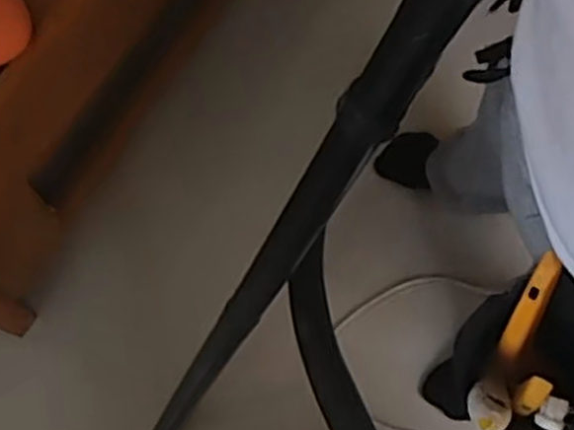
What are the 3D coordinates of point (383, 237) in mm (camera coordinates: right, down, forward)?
(145, 33, 1180)

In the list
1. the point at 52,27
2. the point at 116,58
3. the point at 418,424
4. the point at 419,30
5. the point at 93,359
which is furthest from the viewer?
the point at 93,359

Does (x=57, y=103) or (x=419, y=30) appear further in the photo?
(x=57, y=103)

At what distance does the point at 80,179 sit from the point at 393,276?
1.495ft

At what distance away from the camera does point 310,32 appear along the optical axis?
1.487 meters

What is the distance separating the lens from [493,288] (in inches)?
41.72

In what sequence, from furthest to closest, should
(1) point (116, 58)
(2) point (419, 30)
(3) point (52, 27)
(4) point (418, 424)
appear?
(4) point (418, 424)
(1) point (116, 58)
(3) point (52, 27)
(2) point (419, 30)

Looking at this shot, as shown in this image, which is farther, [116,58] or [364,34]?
[364,34]

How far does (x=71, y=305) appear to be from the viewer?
56.57 inches

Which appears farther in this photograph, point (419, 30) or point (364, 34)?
point (364, 34)

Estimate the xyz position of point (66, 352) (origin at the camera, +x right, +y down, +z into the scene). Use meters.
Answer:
(-0.410, 0.256, 1.468)

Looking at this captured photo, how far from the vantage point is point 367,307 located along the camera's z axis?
3.556ft

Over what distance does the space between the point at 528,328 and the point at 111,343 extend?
1.220 metres

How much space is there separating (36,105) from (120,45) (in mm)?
152

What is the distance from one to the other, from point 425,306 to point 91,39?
558mm

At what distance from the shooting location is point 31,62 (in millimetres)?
793

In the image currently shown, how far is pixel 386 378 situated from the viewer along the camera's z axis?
3.496 feet

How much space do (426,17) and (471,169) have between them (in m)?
0.601

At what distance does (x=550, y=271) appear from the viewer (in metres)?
0.381

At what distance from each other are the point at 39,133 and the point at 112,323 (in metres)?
0.724

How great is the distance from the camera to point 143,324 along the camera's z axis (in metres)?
1.567

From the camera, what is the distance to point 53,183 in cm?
100.2

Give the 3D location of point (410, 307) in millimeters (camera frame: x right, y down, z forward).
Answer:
(168, 125, 1079)
